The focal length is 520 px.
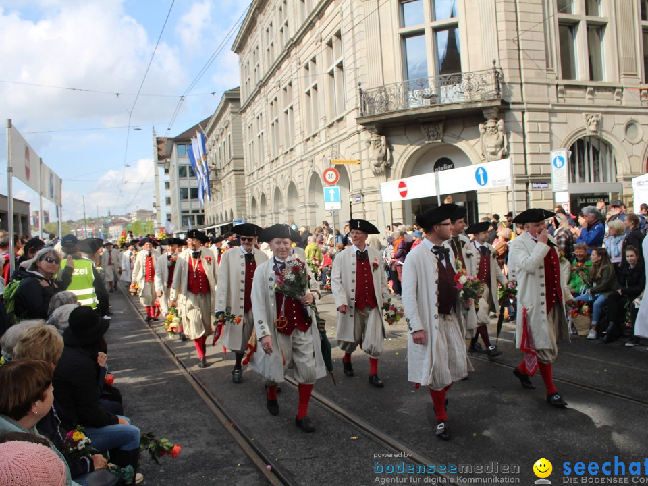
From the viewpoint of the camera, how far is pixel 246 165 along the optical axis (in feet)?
143

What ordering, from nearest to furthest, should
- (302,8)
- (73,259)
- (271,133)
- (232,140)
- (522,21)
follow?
(73,259) < (522,21) < (302,8) < (271,133) < (232,140)

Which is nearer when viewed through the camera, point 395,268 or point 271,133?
point 395,268

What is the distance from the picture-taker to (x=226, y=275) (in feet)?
22.6

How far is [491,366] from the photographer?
7033 mm

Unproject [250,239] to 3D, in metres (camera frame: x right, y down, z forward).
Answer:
(-0.98, -0.04, 6.96)

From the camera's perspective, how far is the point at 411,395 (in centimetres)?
596

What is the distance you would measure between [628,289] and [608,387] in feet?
8.94

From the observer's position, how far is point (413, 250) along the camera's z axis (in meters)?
5.06

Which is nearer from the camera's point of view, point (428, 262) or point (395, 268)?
point (428, 262)

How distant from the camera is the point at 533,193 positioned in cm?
1836

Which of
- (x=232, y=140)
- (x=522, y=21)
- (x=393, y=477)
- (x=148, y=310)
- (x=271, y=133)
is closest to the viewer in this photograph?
(x=393, y=477)

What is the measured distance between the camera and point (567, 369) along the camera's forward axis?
6.70 meters

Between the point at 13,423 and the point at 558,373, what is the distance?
238 inches

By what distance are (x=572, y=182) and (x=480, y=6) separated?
729 centimetres

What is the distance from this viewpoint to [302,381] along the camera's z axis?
5301 mm

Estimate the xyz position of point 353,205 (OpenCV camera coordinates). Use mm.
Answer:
(1252, -1598, 22138)

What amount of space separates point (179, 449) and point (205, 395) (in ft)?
9.52

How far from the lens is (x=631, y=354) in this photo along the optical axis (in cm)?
728

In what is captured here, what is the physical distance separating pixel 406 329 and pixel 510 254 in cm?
485

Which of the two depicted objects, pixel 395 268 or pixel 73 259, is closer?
pixel 73 259

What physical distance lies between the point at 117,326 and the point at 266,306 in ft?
28.5

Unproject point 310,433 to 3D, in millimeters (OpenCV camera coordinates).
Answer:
(-134, 1843, 5032)
